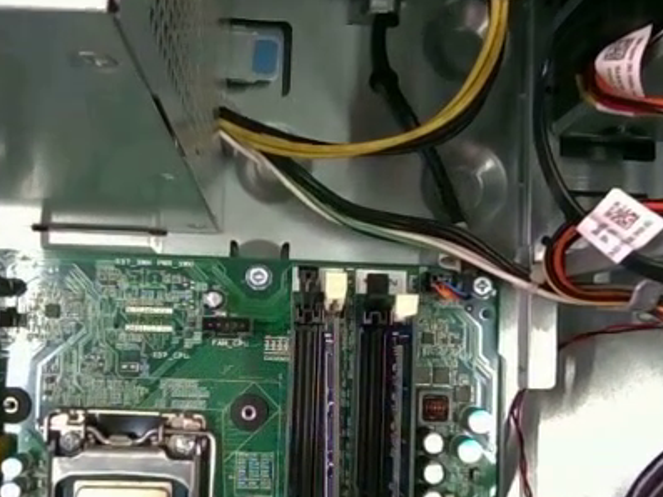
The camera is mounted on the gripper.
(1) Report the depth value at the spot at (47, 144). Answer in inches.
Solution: About 4.9 in from the camera.
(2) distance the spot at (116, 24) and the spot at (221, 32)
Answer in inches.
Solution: They're about 5.2 in apart.
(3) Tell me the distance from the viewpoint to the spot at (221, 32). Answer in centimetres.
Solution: Maybe 20.3 cm.
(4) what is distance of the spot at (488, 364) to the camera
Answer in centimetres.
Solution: That's 21.6 cm.
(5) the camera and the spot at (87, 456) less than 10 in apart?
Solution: Yes
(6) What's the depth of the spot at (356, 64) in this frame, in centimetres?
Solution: Its depth is about 23.8 cm.
